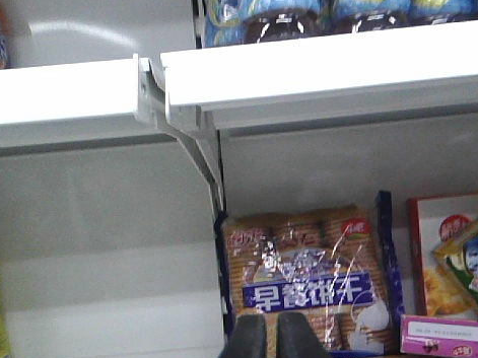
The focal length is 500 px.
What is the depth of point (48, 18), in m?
0.579
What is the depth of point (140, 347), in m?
0.632
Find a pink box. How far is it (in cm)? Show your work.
Position in the image: (435, 337)
Edges: (452, 357), (455, 318)
Apparent size = √((455 - 452)² + (357 - 318)²) = 39 px
Physical size ≈ 3.3 cm
Distance from the camera = focal length × physical size / apparent size = 500 × 3.3 / 39 = 42.3 cm
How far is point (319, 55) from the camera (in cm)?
24.7
